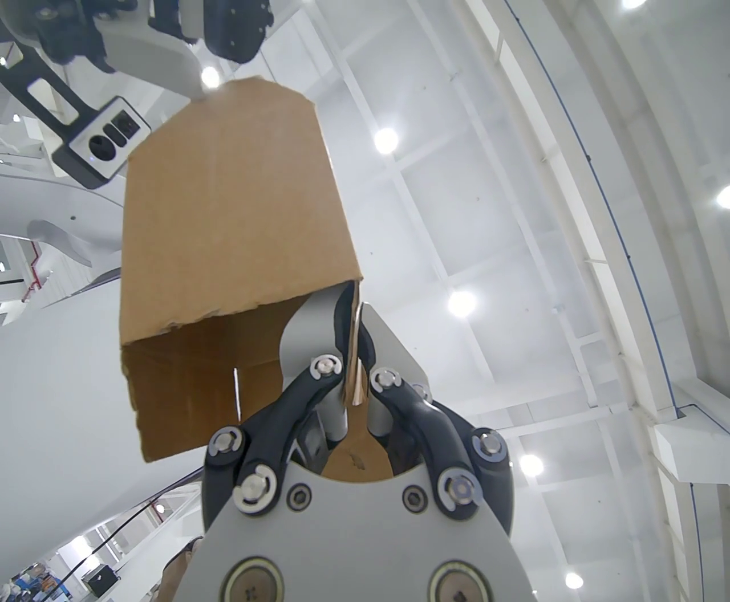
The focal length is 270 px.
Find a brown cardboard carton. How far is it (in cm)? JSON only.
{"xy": [236, 226], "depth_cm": 10.4}
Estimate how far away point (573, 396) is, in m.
4.406
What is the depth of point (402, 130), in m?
4.504
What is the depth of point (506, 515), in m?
0.061
